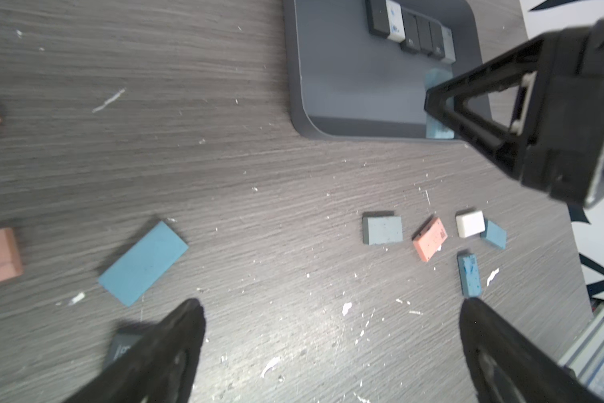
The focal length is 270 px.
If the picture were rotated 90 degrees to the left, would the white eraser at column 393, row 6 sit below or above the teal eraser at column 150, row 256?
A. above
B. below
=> A.
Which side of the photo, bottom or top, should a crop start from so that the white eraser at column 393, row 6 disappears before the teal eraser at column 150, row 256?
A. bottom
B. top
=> B.
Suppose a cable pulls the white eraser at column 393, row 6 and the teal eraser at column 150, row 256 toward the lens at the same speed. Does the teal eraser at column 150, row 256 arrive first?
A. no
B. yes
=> B.
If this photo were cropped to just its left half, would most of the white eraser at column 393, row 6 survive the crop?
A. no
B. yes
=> A.
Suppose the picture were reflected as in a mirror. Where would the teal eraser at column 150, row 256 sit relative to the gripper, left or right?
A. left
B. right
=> B.
